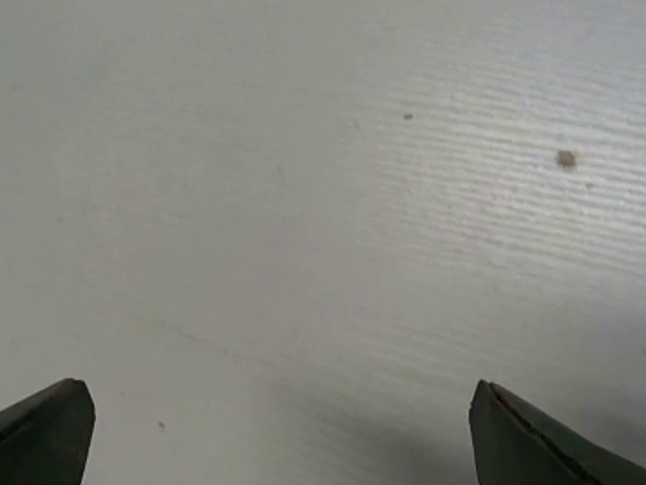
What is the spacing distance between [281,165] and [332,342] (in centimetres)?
7.0

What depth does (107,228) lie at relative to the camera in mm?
305

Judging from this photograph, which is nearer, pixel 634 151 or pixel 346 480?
pixel 634 151

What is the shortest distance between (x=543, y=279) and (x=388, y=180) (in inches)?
2.52

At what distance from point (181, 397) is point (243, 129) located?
0.362ft

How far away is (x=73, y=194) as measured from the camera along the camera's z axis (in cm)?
31.3

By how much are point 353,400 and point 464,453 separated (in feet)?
0.143

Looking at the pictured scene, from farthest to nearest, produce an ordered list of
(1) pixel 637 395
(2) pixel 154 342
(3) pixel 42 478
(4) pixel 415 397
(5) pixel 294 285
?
1. (2) pixel 154 342
2. (5) pixel 294 285
3. (4) pixel 415 397
4. (1) pixel 637 395
5. (3) pixel 42 478

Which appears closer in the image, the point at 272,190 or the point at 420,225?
the point at 420,225

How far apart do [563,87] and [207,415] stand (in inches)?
7.01

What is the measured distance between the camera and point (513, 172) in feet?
0.781

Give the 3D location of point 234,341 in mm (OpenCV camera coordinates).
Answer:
(-35, 39, 277)

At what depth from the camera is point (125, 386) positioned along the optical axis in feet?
0.977

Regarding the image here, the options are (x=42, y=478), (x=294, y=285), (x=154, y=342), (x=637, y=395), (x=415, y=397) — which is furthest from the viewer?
(x=154, y=342)

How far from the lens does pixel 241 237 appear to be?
10.95 inches

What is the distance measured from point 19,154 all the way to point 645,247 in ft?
0.869

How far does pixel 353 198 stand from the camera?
26.0 cm

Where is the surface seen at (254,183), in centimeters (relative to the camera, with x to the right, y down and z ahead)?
(-2.7, -2.2, 27.7)

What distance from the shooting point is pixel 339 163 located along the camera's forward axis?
0.865 feet

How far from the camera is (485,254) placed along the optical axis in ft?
0.788

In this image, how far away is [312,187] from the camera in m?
0.267

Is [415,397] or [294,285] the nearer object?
[415,397]

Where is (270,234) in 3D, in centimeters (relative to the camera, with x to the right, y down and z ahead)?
(-2.0, -0.3, 27.3)
